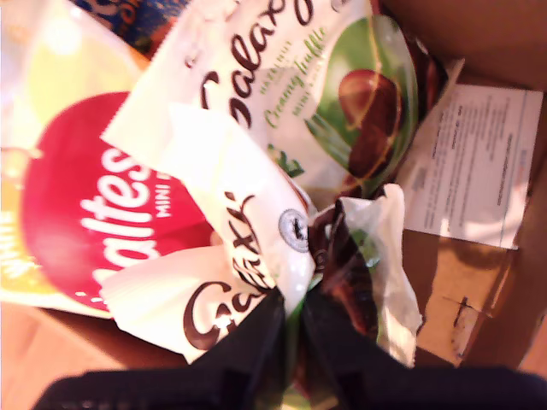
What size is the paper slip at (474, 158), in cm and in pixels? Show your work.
Actual span ≈ 8.0 cm
Edges: (460, 238), (488, 87)
Span in pixels = √((488 - 460)² + (238 - 87)²) = 154 px
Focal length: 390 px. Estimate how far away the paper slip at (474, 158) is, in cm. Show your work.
Distance = focal length · actual span / span in pixels = 390 · 8.0 / 154 = 20.3 cm
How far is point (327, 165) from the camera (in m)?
0.174
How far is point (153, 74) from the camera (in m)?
0.163
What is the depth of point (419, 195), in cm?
20.2
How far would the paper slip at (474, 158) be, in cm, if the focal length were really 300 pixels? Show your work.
Distance = focal length · actual span / span in pixels = 300 · 8.0 / 154 = 15.6 cm
